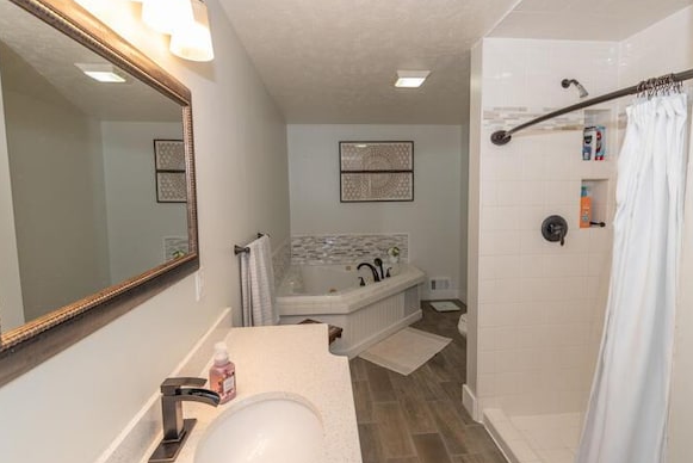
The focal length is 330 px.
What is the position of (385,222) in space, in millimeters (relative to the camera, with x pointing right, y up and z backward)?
(526, 121, -4296)

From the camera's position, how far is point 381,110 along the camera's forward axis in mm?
3465

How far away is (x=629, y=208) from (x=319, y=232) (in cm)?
345

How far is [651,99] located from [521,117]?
91cm

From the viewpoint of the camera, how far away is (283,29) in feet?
5.74

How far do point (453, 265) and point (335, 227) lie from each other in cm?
170

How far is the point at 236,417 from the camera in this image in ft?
3.35

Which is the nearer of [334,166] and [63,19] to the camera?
[63,19]

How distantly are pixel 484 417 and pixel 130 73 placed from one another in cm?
244

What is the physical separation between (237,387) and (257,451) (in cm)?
20

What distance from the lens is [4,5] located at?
506mm

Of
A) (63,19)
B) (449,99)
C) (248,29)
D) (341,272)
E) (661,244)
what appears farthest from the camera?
(341,272)

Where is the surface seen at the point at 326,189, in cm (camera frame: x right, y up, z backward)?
(-25, 55, -423)

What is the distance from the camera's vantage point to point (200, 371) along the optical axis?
1215 mm

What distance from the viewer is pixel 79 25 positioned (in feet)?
2.11

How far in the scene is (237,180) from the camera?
1.81 metres

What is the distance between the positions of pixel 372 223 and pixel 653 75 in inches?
118

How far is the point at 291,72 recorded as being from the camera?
2.36m

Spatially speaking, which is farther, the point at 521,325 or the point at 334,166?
the point at 334,166

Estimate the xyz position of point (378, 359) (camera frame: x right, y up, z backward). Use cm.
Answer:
(30, -117, -299)

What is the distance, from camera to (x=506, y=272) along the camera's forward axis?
6.45 feet

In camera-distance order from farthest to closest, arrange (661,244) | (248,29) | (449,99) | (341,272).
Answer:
1. (341,272)
2. (449,99)
3. (248,29)
4. (661,244)

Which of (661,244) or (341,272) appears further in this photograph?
(341,272)
